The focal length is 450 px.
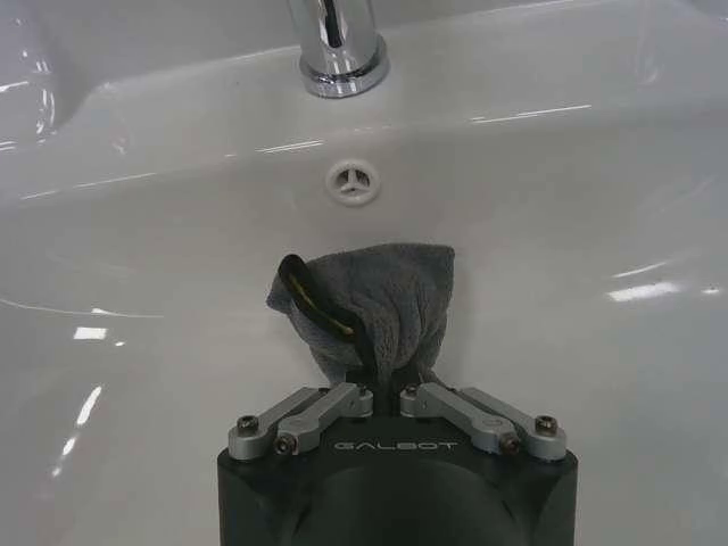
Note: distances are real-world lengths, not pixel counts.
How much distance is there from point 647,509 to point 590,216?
0.496 feet

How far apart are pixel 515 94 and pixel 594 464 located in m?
0.20

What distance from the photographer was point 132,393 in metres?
0.28

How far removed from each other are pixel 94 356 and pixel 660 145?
340 mm

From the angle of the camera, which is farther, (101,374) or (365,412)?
(101,374)

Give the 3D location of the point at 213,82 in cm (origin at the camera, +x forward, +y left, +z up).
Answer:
(26.7, 9.0, 11.9)

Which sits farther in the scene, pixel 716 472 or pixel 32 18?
pixel 32 18

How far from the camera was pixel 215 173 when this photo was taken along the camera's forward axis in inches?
9.33

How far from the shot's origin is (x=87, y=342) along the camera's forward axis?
273 millimetres

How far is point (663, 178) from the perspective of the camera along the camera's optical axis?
8.69 inches

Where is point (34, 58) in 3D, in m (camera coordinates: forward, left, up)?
(0.263, 0.197, 0.132)

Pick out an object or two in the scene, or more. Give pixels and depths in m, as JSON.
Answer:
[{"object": "chrome faucet", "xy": [336, 47], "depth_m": 0.223}, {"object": "dark grey towel", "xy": [381, 300], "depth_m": 0.189}]

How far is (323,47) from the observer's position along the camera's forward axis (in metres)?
0.23

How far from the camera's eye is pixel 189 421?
0.910 ft

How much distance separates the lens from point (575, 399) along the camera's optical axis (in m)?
0.24

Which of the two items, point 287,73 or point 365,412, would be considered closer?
point 365,412

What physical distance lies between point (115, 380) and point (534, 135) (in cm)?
28.6

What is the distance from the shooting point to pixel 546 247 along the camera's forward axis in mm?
251
